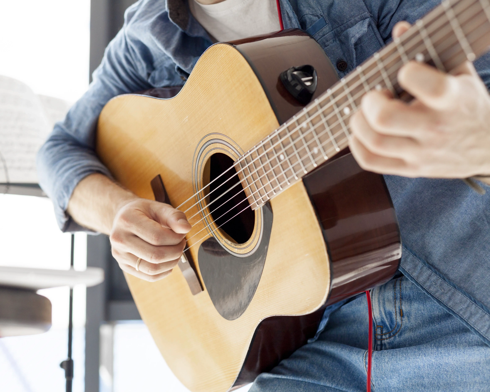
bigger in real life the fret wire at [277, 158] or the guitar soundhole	guitar soundhole
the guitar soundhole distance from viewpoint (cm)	50.0
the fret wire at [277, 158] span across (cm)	0.2
